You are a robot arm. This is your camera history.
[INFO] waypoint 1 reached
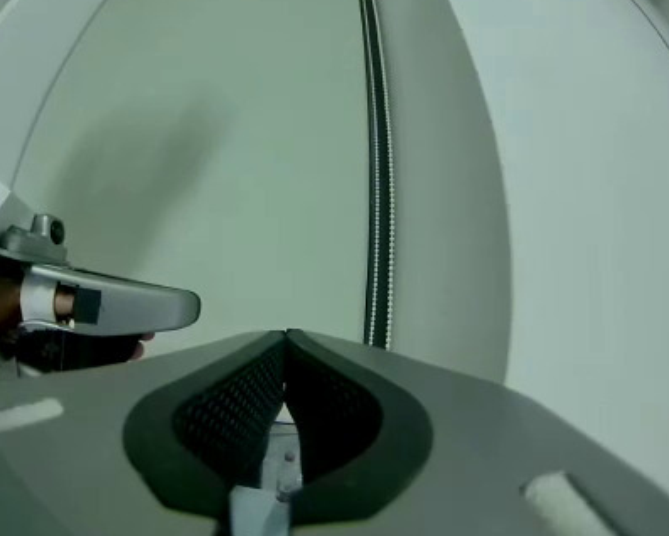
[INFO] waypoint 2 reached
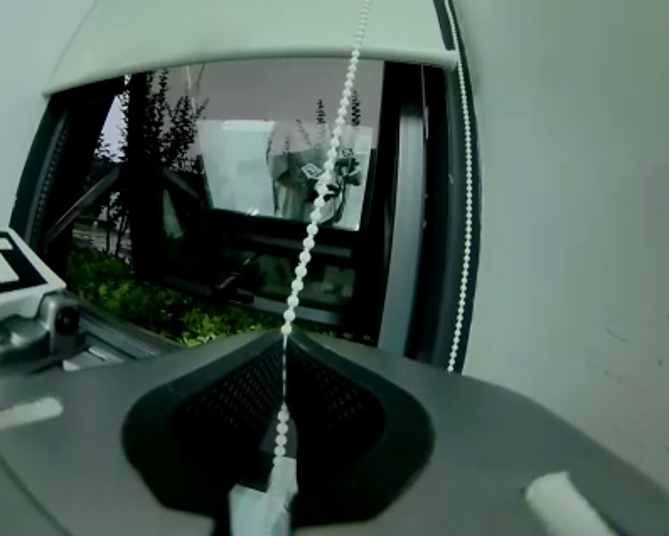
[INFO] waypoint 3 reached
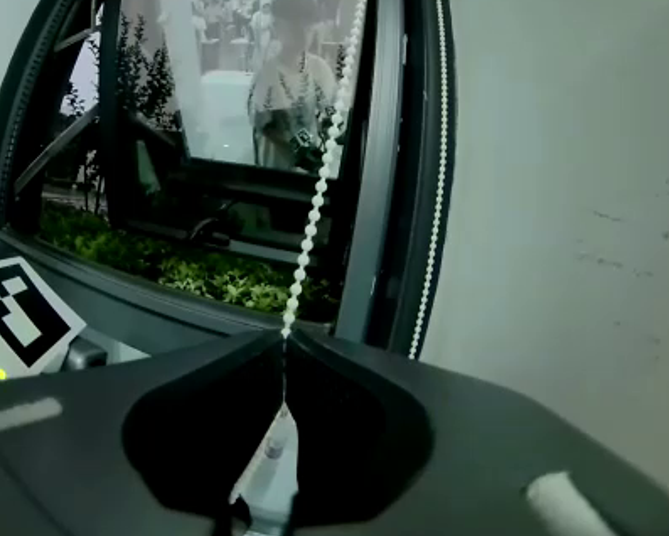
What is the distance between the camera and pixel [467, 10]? Pixel [467, 10] sits 162 millimetres from the camera.
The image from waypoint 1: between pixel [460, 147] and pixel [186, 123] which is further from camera Between pixel [460, 147] and pixel [186, 123], the one lying at greater depth is pixel [186, 123].
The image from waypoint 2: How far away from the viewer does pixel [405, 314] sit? The distance from the camera to pixel [405, 314] is 284 millimetres.
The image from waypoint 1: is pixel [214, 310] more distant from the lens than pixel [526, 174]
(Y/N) Y
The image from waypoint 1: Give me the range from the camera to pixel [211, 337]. Seen from the camera, pixel [211, 337] lies at a depth of 335 millimetres.
